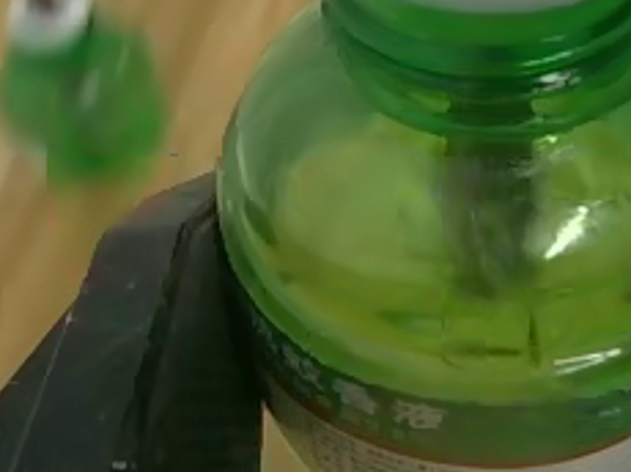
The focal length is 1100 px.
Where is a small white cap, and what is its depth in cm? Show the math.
Pixel: (42, 31)
Endpoints: (9, 16), (89, 16)
Apparent size = 89 − 9 = 80 px
Real size ≈ 2.0 cm
Depth = focal length × real size ÷ apparent size = 1100 × 2.0 ÷ 80 = 27.5 cm
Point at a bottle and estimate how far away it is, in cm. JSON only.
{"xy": [492, 179], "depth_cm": 7.4}
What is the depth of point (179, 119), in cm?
28.7
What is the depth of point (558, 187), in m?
0.074
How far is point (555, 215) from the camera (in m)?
0.074
